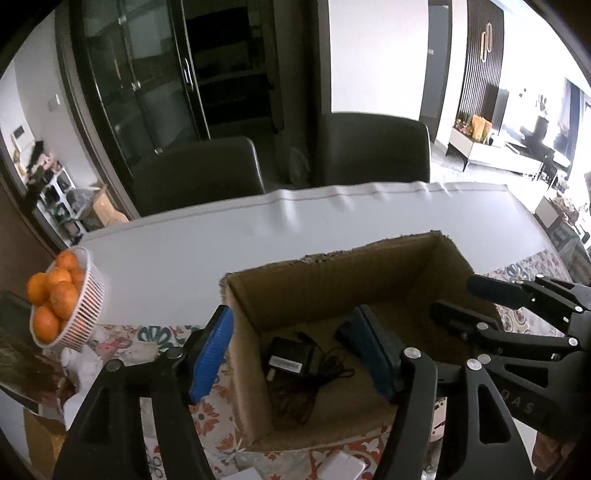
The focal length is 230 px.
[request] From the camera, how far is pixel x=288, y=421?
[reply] about 21.4 cm
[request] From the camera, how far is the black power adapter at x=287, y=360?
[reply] about 24.2 cm
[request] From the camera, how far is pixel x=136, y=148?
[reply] about 116.2 cm
